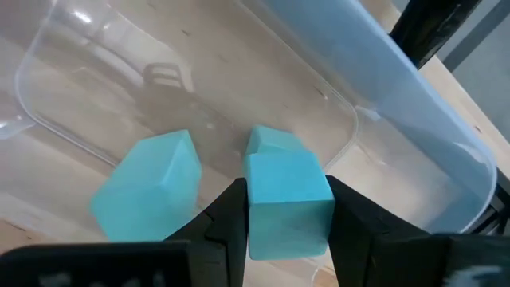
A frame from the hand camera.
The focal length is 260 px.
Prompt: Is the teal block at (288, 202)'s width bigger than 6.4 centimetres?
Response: No.

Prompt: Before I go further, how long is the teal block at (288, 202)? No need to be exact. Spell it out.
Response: Four centimetres.

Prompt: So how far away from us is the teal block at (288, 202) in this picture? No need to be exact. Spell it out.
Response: Eight centimetres.

